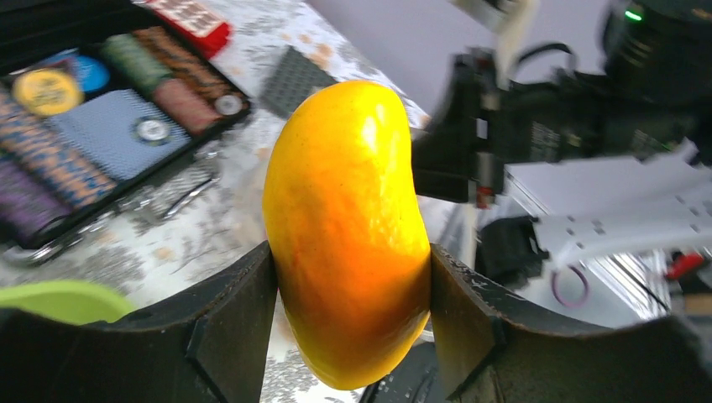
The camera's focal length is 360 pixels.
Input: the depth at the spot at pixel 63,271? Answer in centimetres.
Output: 32.6 cm
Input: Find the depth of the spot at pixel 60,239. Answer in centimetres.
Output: 30.6 cm
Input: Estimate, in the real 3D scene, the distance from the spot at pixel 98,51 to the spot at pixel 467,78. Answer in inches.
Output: 16.7 in
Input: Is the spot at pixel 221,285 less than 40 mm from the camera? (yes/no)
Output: No
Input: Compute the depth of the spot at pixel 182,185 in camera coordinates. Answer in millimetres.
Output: 417 mm
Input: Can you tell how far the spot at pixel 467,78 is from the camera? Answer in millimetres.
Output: 228 mm
